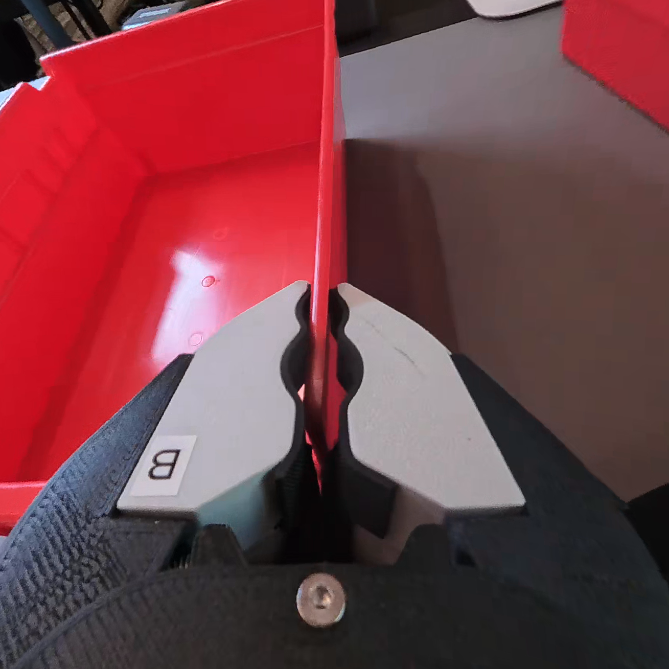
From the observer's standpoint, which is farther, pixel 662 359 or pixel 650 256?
pixel 650 256

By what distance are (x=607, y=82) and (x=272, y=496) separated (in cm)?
34.1

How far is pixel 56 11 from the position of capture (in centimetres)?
264.9

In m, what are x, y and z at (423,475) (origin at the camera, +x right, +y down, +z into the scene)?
(0.015, 0.023, 0.069)

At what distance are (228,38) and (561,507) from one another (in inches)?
11.97

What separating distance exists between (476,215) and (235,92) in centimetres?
18.7

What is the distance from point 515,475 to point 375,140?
11.59 inches

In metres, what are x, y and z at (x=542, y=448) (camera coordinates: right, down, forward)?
(0.036, 0.020, 0.074)

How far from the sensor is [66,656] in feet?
0.151

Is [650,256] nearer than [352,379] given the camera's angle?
No

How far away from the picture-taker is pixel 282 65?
0.266 meters

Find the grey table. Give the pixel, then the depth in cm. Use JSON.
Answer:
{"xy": [552, 251], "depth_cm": 22.3}

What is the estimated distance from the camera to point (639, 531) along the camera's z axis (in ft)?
0.465

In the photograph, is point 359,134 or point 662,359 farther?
point 359,134

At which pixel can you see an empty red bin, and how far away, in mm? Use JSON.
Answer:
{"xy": [207, 102], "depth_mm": 288}

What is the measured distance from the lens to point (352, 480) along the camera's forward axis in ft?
0.234

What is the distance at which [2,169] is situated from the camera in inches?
9.17

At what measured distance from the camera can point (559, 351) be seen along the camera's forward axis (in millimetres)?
195

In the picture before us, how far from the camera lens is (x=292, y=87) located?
0.278 metres
